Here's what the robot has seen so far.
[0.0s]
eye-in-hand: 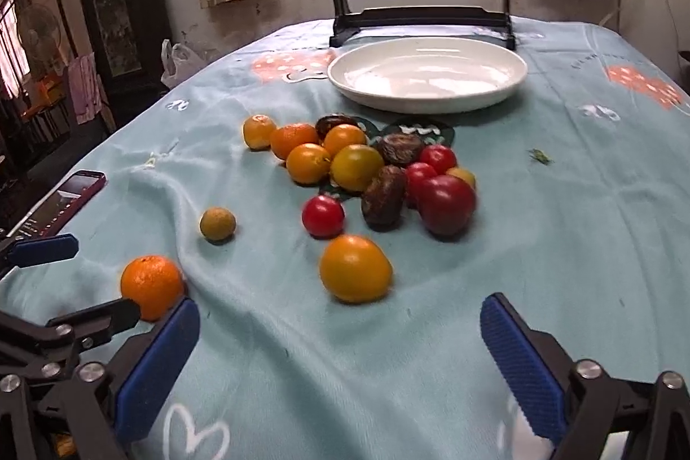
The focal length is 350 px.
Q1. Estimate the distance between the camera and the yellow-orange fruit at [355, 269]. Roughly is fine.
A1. Depth: 185 mm.

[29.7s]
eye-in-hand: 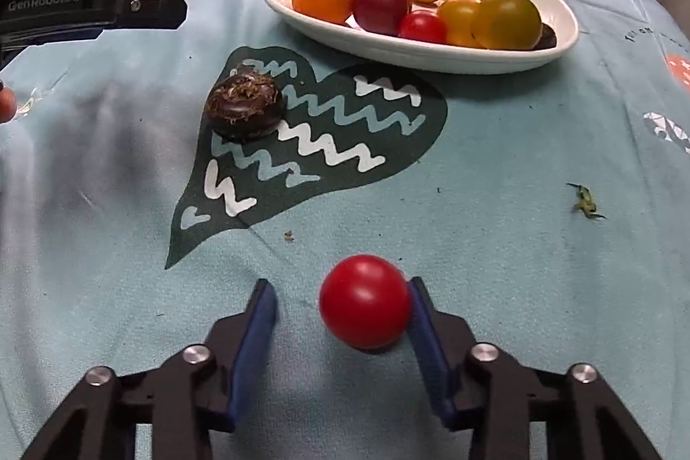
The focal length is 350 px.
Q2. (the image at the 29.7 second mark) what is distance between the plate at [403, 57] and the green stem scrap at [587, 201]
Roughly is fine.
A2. Approximately 121 mm.

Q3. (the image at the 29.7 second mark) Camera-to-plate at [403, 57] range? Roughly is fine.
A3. It's about 173 mm away.

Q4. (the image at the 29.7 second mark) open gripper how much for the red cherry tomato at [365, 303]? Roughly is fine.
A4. My estimate is 30 mm.

